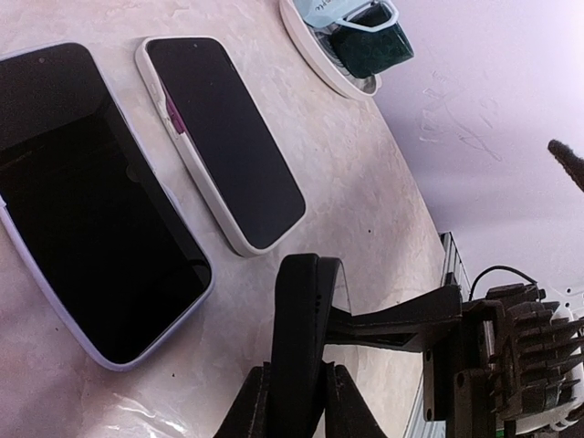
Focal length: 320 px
the point at column 188, row 147 distance to camera ... 16.6 cm
the point at column 335, row 250/the point at column 502, row 71 closer to camera ... The point at column 335, row 250
the point at column 505, row 369/the point at column 104, row 34 farther from lens ... The point at column 104, row 34
the point at column 452, row 71 depth ... 45.8 cm
range to the point at column 153, row 71 ... 15.8 cm
